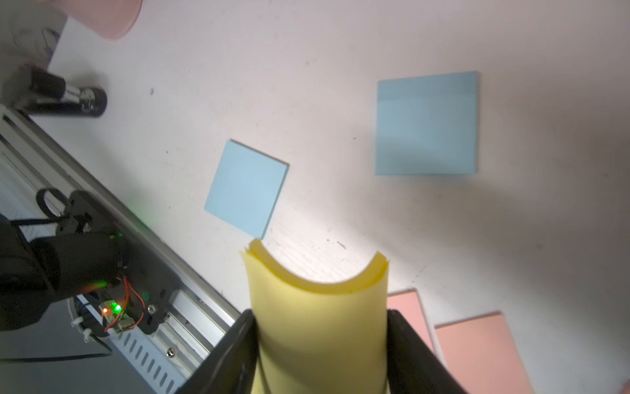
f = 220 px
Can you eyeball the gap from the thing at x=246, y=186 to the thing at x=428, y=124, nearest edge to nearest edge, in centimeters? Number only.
8.7
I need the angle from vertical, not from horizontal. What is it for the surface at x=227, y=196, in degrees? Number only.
90
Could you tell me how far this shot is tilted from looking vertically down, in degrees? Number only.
15
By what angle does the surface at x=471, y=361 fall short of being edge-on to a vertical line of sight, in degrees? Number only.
87
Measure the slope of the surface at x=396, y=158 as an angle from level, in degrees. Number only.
1
